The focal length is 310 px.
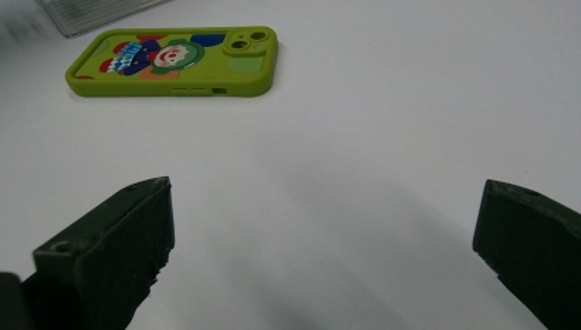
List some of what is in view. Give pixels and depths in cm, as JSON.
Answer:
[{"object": "green phone case", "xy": [178, 60], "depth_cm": 23.3}]

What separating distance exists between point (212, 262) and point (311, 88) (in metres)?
0.136

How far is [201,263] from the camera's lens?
0.146 m

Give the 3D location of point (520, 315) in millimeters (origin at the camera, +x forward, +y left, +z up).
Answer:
(124, -93, -61)

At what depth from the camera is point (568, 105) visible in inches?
7.68

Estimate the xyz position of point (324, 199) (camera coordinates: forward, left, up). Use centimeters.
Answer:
(16.4, -1.8, -1.8)

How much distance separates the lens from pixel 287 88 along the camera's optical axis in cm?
22.2

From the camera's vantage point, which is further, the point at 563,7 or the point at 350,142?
the point at 563,7

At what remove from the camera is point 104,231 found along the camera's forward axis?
0.200ft

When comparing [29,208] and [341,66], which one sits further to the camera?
[341,66]

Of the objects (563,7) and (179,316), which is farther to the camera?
(563,7)

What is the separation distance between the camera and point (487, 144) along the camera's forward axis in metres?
0.180

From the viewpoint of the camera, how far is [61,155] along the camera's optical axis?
7.69 inches

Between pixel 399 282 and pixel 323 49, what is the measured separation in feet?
0.618

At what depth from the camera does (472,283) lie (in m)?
0.132

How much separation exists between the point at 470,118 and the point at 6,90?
13.49 inches

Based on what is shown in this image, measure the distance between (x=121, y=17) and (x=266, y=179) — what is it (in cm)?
25.8

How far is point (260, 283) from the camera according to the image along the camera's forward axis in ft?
0.454
